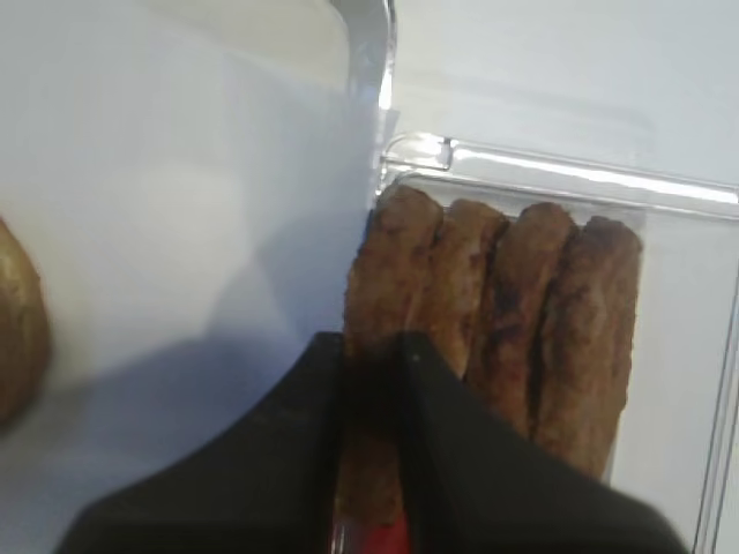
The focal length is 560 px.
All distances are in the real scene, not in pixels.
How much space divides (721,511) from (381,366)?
9.03 inches

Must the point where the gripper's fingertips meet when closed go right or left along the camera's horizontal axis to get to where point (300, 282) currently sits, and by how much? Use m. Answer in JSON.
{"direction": "left", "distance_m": 0.026}

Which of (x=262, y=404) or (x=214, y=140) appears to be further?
(x=214, y=140)

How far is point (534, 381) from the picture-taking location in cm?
15.7

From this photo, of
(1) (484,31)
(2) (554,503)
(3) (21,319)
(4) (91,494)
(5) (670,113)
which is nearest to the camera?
(2) (554,503)

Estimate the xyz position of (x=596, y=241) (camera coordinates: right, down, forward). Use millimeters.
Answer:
(67, -5, 170)

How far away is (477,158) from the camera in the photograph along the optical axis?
174 millimetres

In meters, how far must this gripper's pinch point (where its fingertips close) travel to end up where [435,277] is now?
0.03

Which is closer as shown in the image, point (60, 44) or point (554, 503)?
point (554, 503)

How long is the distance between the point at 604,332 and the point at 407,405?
88mm

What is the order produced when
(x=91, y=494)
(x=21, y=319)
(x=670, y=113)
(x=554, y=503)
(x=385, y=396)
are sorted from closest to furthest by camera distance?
(x=554, y=503) < (x=385, y=396) < (x=21, y=319) < (x=91, y=494) < (x=670, y=113)

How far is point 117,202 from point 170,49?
2.12 inches

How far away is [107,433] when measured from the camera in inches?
7.62

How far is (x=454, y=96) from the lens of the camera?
21.4 centimetres

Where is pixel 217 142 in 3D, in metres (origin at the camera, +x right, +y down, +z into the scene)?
(-0.053, -0.040, 0.194)

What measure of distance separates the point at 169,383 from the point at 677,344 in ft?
0.68

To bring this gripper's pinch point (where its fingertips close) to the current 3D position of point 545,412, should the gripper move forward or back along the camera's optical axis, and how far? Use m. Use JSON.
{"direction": "forward", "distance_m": 0.037}

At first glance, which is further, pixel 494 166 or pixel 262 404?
pixel 494 166

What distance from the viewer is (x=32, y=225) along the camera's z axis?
18.3 cm

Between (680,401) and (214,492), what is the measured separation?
0.804ft

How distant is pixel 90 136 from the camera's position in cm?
18.5

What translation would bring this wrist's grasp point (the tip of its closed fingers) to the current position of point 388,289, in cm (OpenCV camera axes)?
(0.4, -1.9, 0.3)

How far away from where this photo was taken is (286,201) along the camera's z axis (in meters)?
0.20

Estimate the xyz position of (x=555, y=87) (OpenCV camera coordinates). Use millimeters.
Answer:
(72, -68, 223)

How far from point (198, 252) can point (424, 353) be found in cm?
11.5

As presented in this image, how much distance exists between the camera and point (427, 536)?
72 millimetres

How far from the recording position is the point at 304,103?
0.654ft
